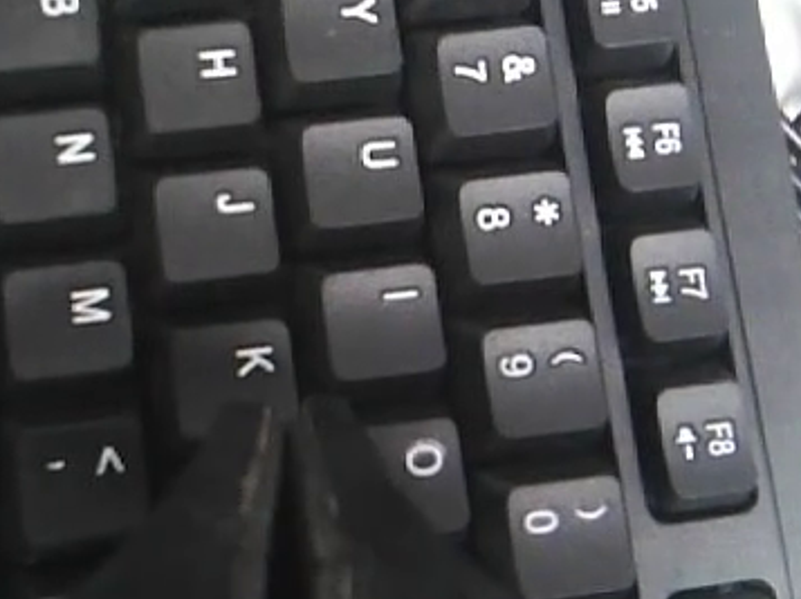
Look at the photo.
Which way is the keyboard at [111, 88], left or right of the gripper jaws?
Pretty sure it's left.
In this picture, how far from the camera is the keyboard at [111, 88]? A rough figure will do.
Somewhere near 5 inches.
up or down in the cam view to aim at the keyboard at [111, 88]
Looks like up.
